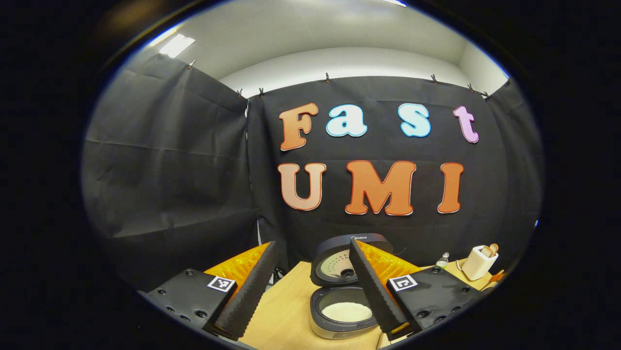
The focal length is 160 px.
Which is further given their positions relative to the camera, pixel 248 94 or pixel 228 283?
pixel 248 94

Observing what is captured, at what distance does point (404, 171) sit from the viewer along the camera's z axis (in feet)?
2.292

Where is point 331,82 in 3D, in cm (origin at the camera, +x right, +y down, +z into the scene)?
(14.3, -73.4, 89.1)

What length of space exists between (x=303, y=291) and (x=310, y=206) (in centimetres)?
55.6

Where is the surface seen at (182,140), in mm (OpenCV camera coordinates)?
(-645, -205, 563)

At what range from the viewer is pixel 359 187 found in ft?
2.583

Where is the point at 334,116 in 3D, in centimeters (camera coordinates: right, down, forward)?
(14.3, -40.7, 87.1)

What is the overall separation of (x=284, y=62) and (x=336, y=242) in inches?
65.26

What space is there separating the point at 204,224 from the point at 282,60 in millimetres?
1710

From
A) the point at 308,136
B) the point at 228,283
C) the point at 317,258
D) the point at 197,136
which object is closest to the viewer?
the point at 228,283

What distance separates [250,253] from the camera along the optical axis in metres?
0.121

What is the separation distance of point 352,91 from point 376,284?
1055mm

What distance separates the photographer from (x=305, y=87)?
3.155ft

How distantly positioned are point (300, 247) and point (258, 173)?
0.658 meters

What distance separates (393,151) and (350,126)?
0.292 m

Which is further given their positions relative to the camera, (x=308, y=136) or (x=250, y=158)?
(x=250, y=158)

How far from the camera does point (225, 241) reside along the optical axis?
2.418 feet

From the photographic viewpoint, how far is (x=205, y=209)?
26.36 inches

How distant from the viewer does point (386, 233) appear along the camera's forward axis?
719mm

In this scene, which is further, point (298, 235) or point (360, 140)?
point (298, 235)

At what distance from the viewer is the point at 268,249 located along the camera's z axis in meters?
0.135

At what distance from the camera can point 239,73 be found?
1359mm

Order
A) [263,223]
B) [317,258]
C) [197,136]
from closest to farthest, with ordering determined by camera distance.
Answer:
[317,258], [197,136], [263,223]
